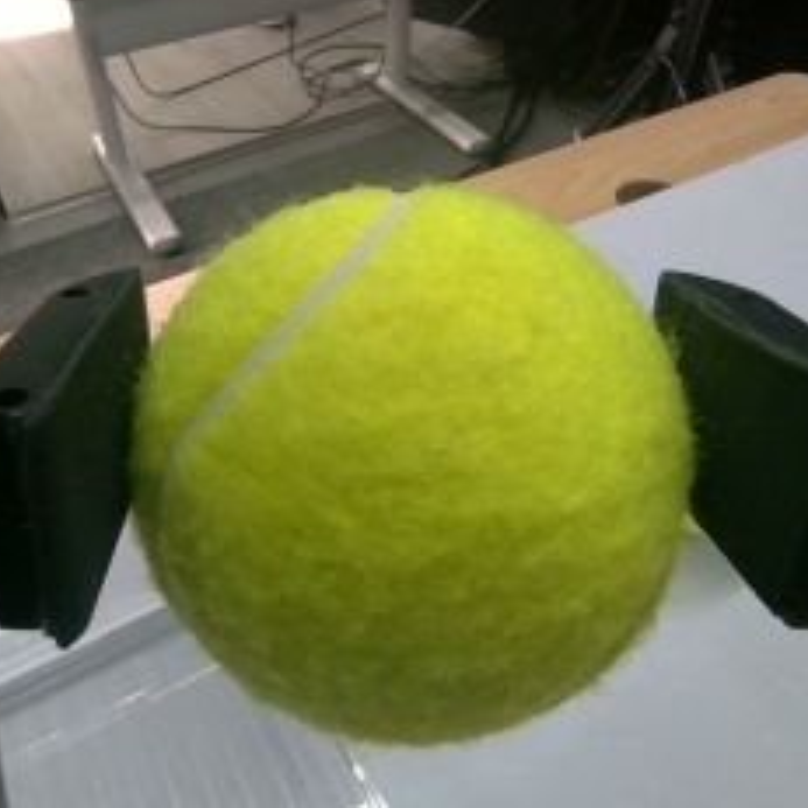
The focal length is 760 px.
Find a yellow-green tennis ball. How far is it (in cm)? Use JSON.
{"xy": [414, 431], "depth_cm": 7.7}
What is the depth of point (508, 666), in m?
0.081
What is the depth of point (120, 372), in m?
0.098
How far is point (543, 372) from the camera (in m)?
0.080
